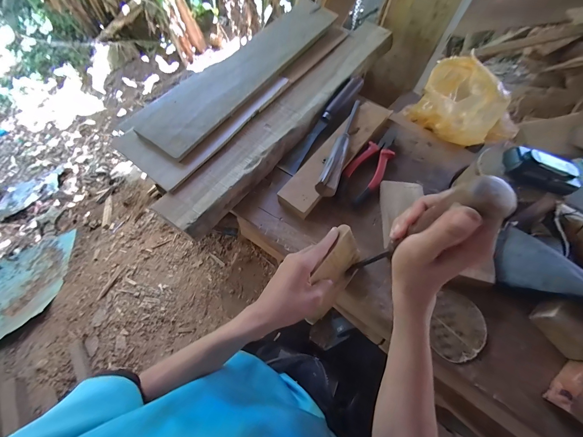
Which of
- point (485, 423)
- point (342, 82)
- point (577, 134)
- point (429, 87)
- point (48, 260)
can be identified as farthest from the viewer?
point (48, 260)

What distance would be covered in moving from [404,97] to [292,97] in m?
0.374

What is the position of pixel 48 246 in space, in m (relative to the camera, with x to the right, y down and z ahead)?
(-1.466, 0.171, 1.547)

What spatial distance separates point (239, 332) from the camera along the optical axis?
0.266 metres

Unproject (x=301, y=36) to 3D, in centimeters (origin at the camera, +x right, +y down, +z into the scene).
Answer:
(2.1, -39.8, 56.0)

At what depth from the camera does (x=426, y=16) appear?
567 mm

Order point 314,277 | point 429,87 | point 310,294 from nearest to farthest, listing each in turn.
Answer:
1. point 310,294
2. point 314,277
3. point 429,87

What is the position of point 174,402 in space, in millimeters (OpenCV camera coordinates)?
(-107, 169, 235)

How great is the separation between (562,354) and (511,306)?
0.081m

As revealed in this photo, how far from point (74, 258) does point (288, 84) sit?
1.541 m

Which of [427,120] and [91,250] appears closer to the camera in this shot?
[427,120]

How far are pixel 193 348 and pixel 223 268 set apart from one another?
35.39 inches

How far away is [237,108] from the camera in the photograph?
1.522 ft

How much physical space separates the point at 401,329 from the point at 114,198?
94.40 inches

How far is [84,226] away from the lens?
1.932 metres

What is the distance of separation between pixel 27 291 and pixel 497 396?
1.963 meters

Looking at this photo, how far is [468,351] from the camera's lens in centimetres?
34.2

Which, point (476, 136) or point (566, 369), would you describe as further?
point (476, 136)

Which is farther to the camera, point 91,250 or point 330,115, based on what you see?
point 91,250

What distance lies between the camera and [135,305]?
3.696ft

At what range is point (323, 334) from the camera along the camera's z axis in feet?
3.385

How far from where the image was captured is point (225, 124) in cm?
45.3

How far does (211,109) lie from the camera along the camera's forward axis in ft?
1.507
